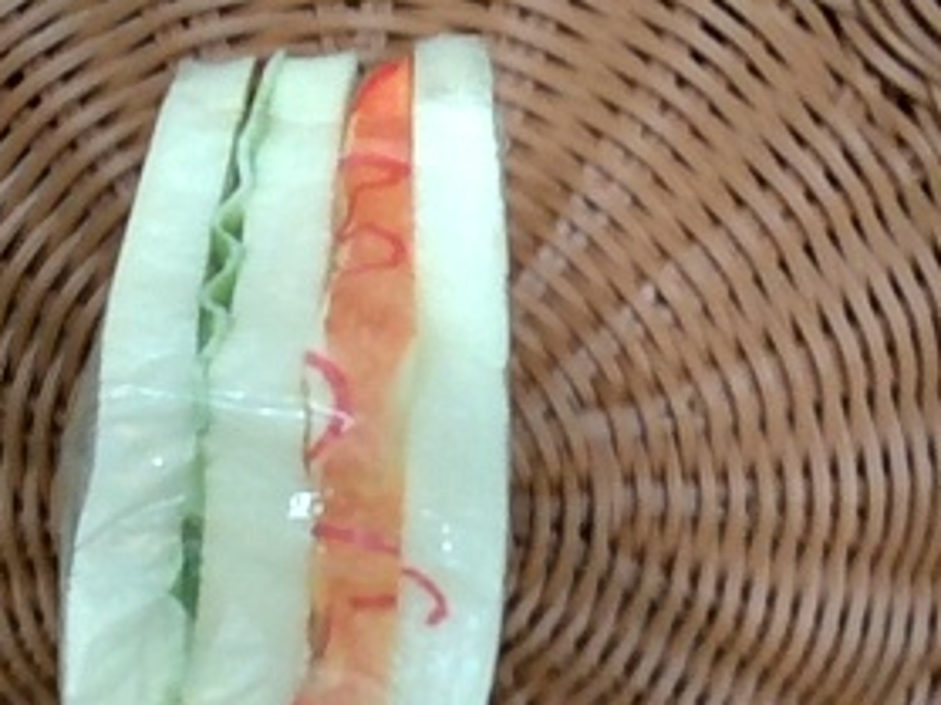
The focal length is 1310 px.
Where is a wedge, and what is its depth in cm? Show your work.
Position in the image: (291, 605)
Edges: (62, 640), (497, 640)
Apparent size = 497 - 62 = 435 px
Physical size: about 4.4 cm
Depth = focal length * physical size / apparent size = 1310 * 4.4 / 435 = 13.3 cm
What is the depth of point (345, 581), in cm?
13.3
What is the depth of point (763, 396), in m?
0.22
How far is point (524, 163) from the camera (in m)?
0.22
